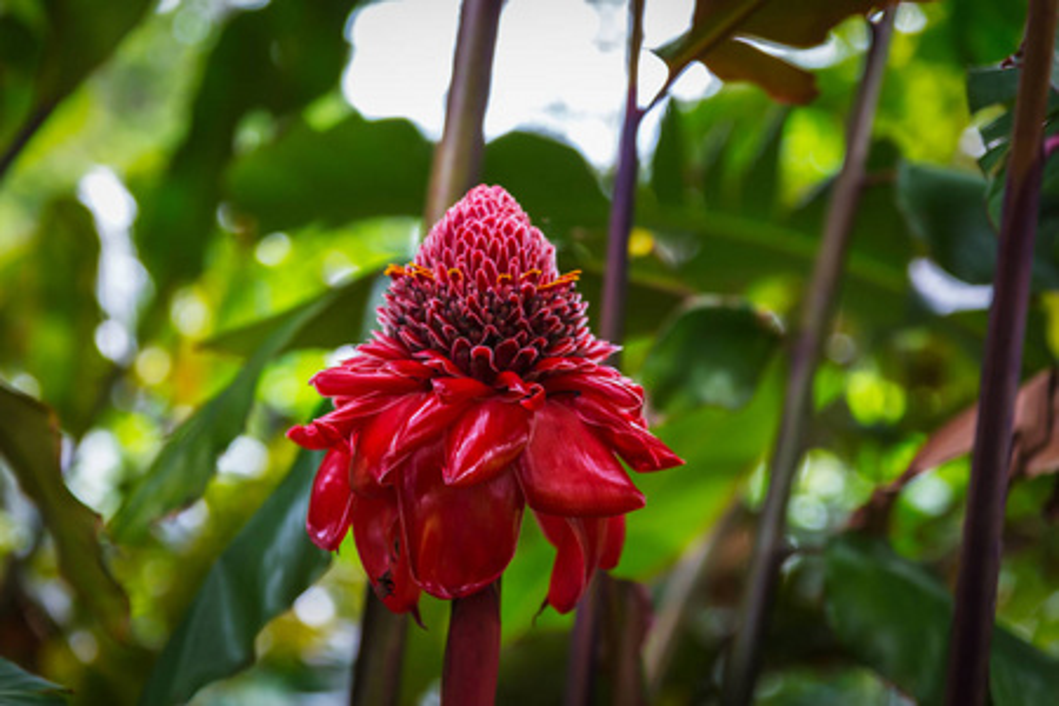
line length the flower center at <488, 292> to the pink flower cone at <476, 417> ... 61 mm
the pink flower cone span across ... 147 mm
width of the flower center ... 84 mm
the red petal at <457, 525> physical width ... 42 mm
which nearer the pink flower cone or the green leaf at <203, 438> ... the pink flower cone
